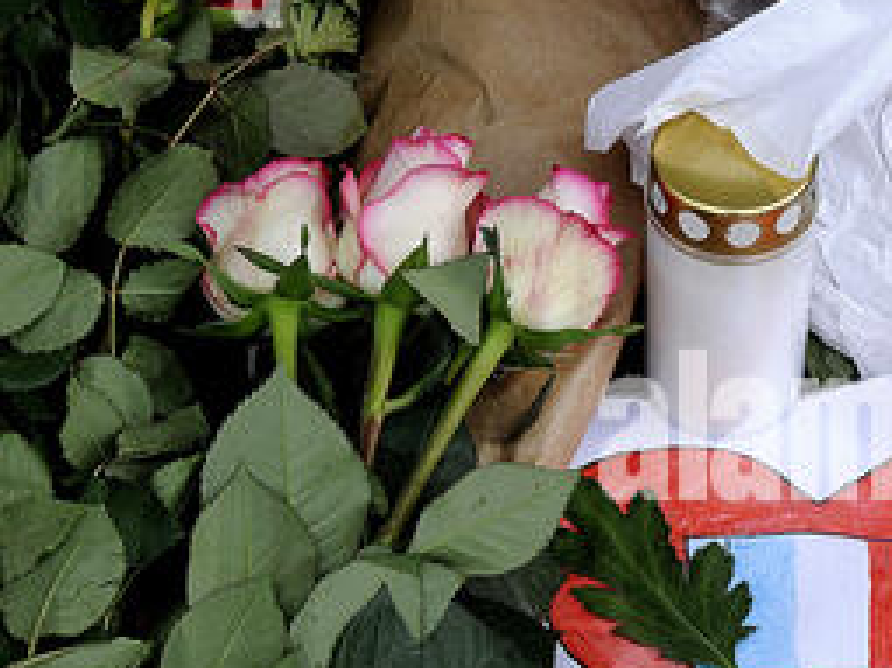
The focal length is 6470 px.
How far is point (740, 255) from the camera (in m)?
2.46
